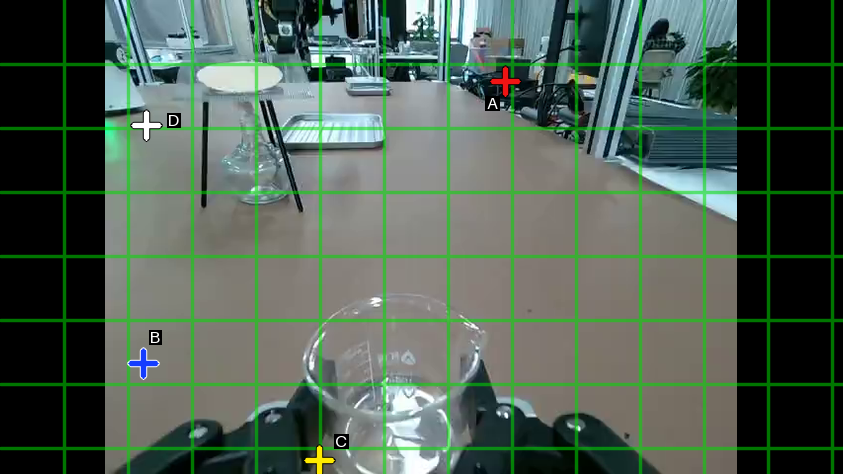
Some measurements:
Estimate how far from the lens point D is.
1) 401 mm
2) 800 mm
2

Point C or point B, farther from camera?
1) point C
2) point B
2

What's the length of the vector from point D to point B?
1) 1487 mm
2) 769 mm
2

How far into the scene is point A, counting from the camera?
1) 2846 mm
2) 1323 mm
2

